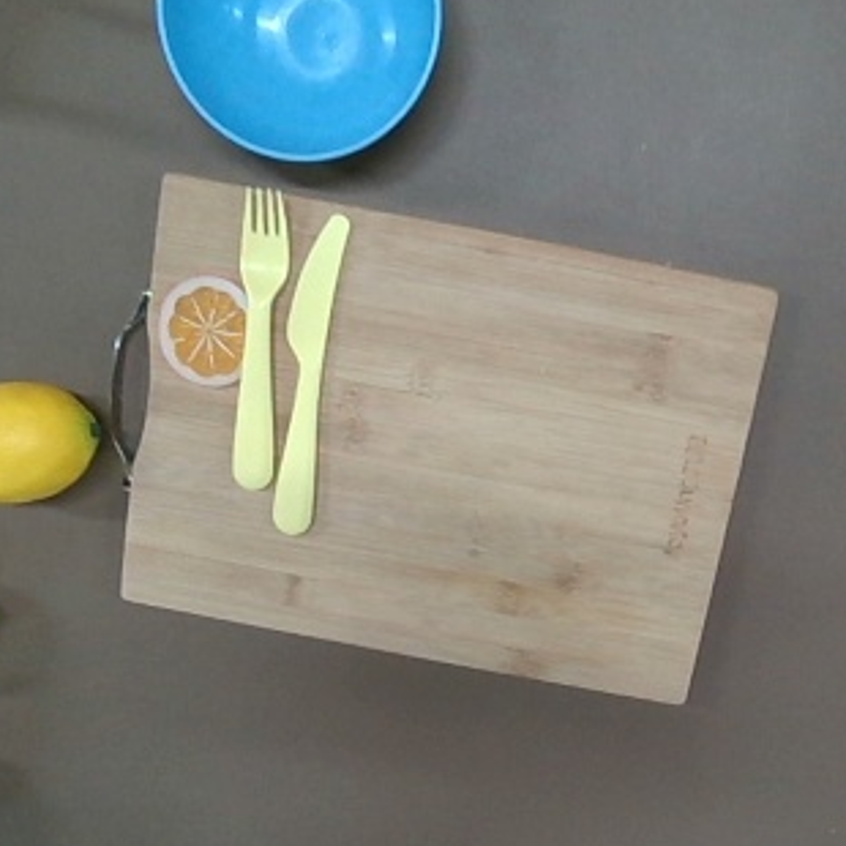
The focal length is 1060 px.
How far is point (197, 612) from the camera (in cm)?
60.2
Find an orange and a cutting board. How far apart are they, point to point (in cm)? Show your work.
Orange: pixel (200, 326), depth: about 56.3 cm
Cutting board: pixel (533, 407), depth: about 57.2 cm
Offset across the image: about 18.3 cm
Depth offset = 57.2 - 56.3 = 0.9 cm
Distance = sqrt(offset across the image^2 + depth offset^2) = sqrt(18.3^2 + 0.9^2) = 18.3 cm
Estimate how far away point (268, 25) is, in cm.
53.2
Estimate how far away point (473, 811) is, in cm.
63.5
